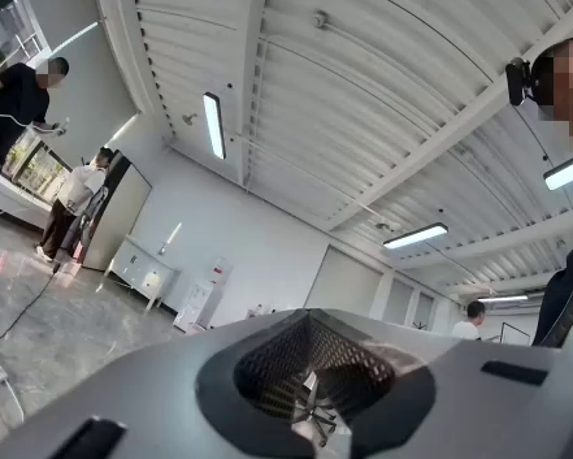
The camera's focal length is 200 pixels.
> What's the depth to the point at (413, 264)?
Somewhere near 381.5 cm.
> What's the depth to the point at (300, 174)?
Somewhere near 313.8 cm.
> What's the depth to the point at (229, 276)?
Somewhere near 368.6 cm.
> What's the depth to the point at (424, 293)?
Somewhere near 435.1 cm.
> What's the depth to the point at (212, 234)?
Somewhere near 383.9 cm.
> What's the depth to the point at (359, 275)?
Somewhere near 431.4 cm.
